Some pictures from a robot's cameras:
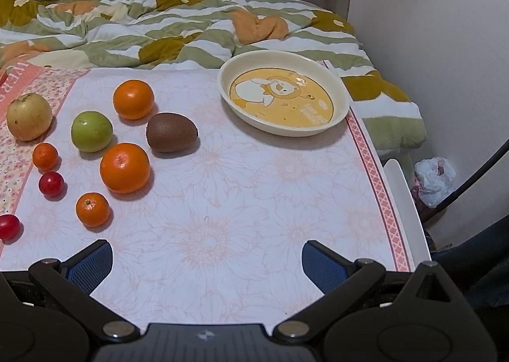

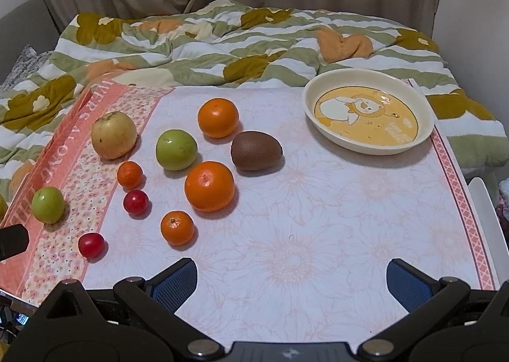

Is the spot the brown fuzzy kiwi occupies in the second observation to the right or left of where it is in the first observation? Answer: Right
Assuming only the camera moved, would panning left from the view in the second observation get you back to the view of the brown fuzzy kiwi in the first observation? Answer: No
